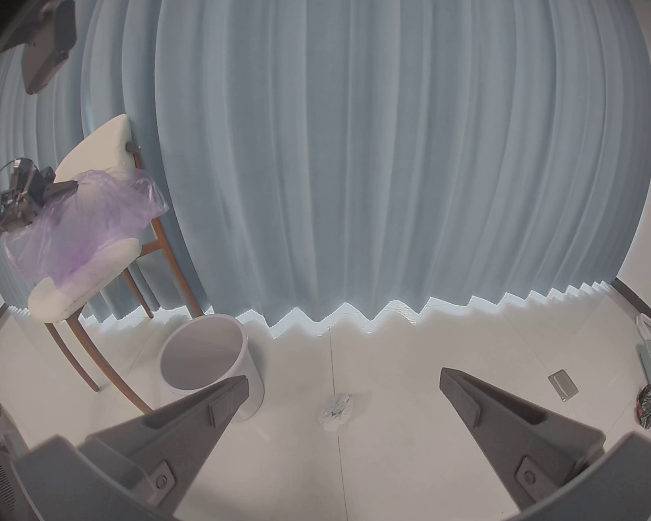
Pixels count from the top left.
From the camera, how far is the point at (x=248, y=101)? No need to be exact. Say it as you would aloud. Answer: forty-three centimetres
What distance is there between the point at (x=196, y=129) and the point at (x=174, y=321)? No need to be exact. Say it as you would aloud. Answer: seventy-eight centimetres
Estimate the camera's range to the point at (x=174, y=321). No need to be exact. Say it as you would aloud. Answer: eighty-two centimetres
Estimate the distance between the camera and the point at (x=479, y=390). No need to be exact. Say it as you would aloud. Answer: six centimetres
